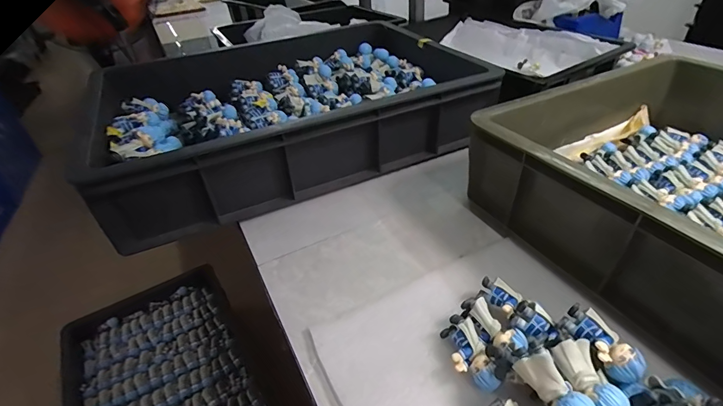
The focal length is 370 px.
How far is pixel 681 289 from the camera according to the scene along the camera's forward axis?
347 mm

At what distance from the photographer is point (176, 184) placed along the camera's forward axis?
17.15 inches

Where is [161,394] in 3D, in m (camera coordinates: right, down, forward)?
(-0.486, 0.465, 0.899)

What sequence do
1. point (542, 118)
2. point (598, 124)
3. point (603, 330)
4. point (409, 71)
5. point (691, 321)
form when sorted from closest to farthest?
point (603, 330) < point (691, 321) < point (542, 118) < point (598, 124) < point (409, 71)

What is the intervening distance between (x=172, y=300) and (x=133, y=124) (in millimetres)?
765

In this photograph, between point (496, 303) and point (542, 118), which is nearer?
point (496, 303)

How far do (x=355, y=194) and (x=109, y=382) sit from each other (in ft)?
2.804

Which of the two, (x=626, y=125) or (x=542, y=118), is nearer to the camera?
(x=542, y=118)

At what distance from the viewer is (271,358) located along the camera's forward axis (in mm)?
927

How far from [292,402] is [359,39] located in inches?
32.25

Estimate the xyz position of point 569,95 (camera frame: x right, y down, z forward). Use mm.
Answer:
(270, -140, 481)

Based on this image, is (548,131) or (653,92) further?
(653,92)

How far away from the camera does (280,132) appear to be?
446 millimetres

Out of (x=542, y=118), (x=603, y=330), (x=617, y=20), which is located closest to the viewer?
(x=603, y=330)

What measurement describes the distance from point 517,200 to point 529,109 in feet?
0.398

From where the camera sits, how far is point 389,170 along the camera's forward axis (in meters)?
0.570

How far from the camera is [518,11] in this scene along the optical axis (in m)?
0.918

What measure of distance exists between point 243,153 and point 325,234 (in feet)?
0.461

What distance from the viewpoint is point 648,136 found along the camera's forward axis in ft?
1.856

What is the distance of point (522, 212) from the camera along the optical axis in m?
0.446

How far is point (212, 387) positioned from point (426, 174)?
2.458 feet

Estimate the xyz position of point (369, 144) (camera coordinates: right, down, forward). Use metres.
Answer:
(0.011, -0.083, 0.528)

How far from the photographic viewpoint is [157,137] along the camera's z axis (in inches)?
19.38
